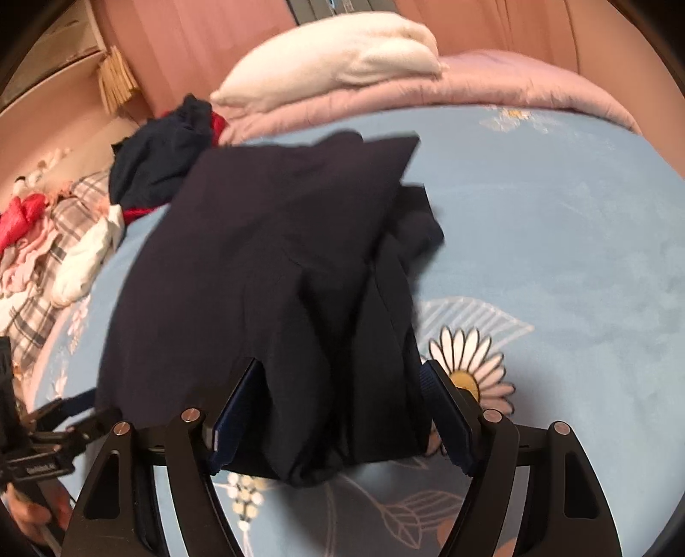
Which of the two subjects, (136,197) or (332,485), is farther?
(136,197)

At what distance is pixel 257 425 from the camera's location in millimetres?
87

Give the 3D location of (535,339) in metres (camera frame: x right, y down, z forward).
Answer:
(0.086, 0.020, 0.095)

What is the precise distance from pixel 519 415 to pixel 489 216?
121 mm

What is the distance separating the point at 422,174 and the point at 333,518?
9.20 inches

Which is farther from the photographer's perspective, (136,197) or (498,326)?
(136,197)

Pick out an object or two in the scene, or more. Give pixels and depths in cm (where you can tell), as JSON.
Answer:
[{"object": "bed", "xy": [557, 257], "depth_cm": 11.3}, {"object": "dark navy garment", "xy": [278, 266]}]

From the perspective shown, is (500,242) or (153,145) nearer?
(500,242)

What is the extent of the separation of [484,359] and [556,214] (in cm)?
12.1

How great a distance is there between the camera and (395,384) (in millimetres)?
89

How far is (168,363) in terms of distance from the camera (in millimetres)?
119

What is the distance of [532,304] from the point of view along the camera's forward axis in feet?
0.344

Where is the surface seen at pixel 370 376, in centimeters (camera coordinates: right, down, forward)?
(0.9, 2.9, 8.9)

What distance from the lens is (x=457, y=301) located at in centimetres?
11.9

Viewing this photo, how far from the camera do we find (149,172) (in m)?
0.395

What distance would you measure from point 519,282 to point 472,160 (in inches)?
5.49

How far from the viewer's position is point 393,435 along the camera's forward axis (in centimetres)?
8.6

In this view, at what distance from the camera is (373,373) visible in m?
0.090
